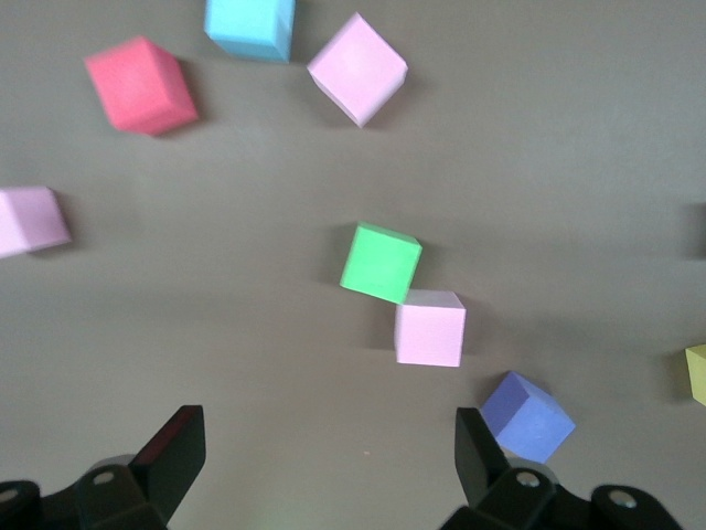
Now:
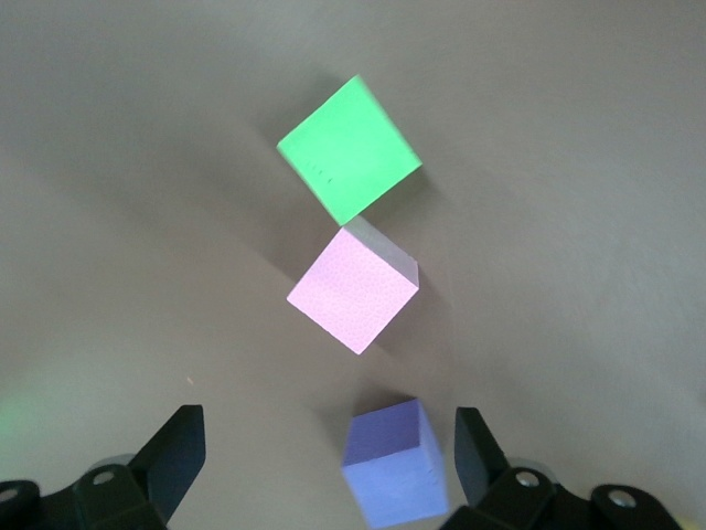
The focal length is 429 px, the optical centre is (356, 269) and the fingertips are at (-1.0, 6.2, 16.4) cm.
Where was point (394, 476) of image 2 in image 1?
[528, 425]
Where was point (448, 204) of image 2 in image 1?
[449, 250]
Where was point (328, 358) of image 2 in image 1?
[441, 381]
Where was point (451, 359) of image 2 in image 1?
[513, 333]
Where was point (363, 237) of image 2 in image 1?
[416, 301]
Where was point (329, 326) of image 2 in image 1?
[430, 361]
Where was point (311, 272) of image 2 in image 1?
[402, 338]
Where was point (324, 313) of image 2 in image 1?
[423, 356]
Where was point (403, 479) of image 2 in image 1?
[535, 424]
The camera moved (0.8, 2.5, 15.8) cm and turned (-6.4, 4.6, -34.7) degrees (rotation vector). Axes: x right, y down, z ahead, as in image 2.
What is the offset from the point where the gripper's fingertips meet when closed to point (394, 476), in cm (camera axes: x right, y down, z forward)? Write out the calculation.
Match in image 1: (528, 425)
Lens distortion: small
With the camera's turn undone = (528, 425) rotated by (6.4, -4.6, 34.7) degrees = (387, 428)
Shift in y = 428 − 476 = -48 px
Pixels from centre = 428 − 269 = 159 px
Depth = (focal length × move down − pixels from centre × move ahead) / shift = (429 × 2.5 − 159 × 15.8) / (-48) = (1072.5 − 2512.2) / (-48) = -1439.7 / (-48) = 30.0 cm
Right of the camera = (x − centre x) × depth / focal length = (394 − 356) × 30.0 / 429 = 2.7 cm
Down from the camera = (y − centre y) × depth / focal length = (476 − 269) × 30.0 / 429 = 14.5 cm
Offset = (right, down, depth) − fingertips = (2.7, 14.5, 30.0) − (-1.0, 6.2, 16.4) = (3.7, 8.3, 13.6) cm
Between the fingers? no
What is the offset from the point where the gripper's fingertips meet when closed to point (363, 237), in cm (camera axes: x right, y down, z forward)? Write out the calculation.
Match in image 1: (416, 301)
Lens distortion: small
With the camera's turn undone = (416, 301) rotated by (6.4, -4.6, 34.7) degrees = (368, 274)
Shift in y = 274 − 237 = 37 px
Pixels from centre = 274 − 269 = 5 px
Depth = (focal length × move down − pixels from centre × move ahead) / shift = (429 × 2.5 − 5 × 15.8) / 37 = (1072.5 − 79) / 37 = 993.5 / 37 = 26.9 cm
Right of the camera = (x − centre x) × depth / focal length = (363 − 356) × 26.9 / 429 = 0.4 cm
Down from the camera = (y − centre y) × depth / focal length = (237 − 269) × 26.9 / 429 = -2.0 cm
Offset = (right, down, depth) − fingertips = (0.4, -2.0, 26.9) − (-1.0, 6.2, 16.4) = (1.4, -8.2, 10.5) cm
Between the fingers? no
